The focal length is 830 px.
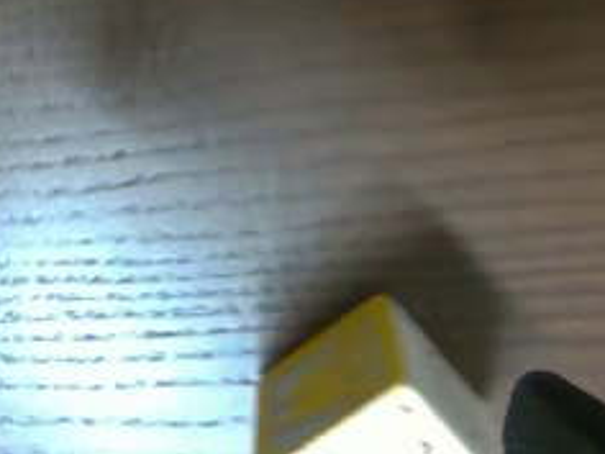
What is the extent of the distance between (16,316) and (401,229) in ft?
0.239

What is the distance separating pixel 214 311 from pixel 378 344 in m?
0.032

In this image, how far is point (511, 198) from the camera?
0.491ft

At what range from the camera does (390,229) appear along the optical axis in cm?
15.1

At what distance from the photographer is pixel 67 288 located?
0.153m

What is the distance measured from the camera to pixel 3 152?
0.143 meters

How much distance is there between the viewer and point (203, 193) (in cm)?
14.7

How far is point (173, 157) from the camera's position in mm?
144

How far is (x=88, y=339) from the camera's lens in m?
0.157

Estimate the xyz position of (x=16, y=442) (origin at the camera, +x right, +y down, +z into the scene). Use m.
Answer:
(-0.057, 0.043, 0.164)

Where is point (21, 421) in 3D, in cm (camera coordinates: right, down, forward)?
(-5.6, 3.9, 16.2)

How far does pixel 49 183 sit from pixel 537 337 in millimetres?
91

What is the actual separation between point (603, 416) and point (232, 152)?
77mm

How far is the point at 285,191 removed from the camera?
148 millimetres

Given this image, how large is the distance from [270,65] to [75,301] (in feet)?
0.188

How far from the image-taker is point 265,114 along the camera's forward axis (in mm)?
143

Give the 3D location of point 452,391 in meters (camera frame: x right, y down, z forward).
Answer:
(0.024, 0.026, 0.146)

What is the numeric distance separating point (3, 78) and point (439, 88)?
0.075m
